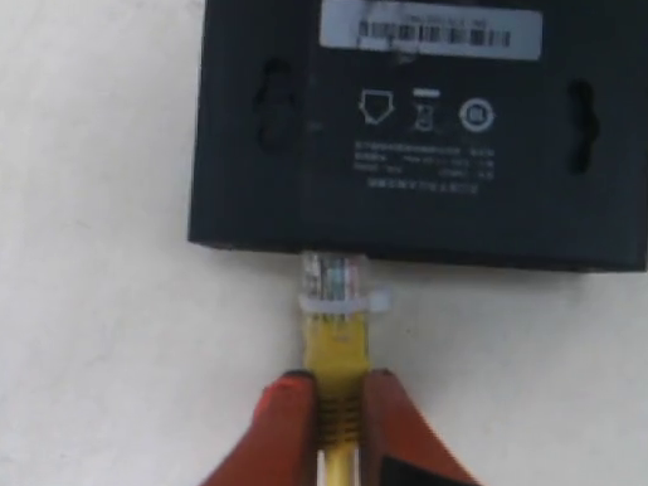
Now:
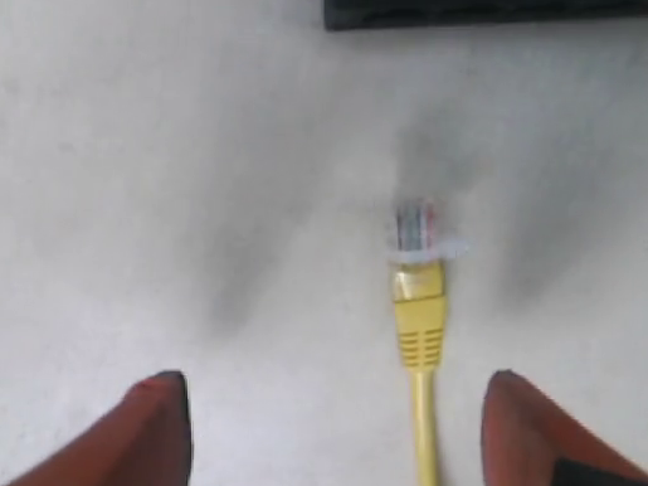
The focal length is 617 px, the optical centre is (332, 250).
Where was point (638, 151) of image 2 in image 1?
[607, 395]
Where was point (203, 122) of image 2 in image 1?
[142, 419]
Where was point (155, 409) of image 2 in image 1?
on the gripper
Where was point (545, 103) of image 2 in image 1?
[496, 357]
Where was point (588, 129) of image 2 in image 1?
[547, 377]
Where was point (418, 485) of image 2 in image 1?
out of view
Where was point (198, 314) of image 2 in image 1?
out of view
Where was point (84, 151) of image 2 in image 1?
[22, 465]
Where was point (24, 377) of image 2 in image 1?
out of view
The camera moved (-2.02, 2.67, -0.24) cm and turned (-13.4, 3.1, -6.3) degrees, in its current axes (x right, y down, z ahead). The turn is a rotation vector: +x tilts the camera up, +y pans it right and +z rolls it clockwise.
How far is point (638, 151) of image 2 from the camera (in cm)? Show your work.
Match in image 1: (607, 395)
Lens distortion: small
Without the rotation = (607, 395) rotated by (13.4, -3.1, 6.3) degrees = (551, 273)
Parallax in y = 273 - 151 = 122 px
Pixels from centre = 273 - 250 = 23 px
Depth = (focal length * move down - pixels from centre * move ahead) / parallax = (617 * 2.67 - 23 * (-0.24)) / 122 = (1647.39 - (-5.52)) / 122 = 1652.91 / 122 = 13.5 cm
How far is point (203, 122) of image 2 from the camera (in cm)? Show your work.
Match in image 1: (142, 419)
Lens distortion: small
Without the rotation = (142, 419) rotated by (13.4, -3.1, 6.3) degrees = (102, 249)
Parallax in y = 249 - 122 = 127 px
Pixels from centre = 249 - 250 = -1 px
Depth = (focal length * move down - pixels from centre * move ahead) / parallax = (617 * 2.67 - (-1) * (-0.24)) / 127 = (1647.39 - 0.24) / 127 = 1647.15 / 127 = 13.0 cm
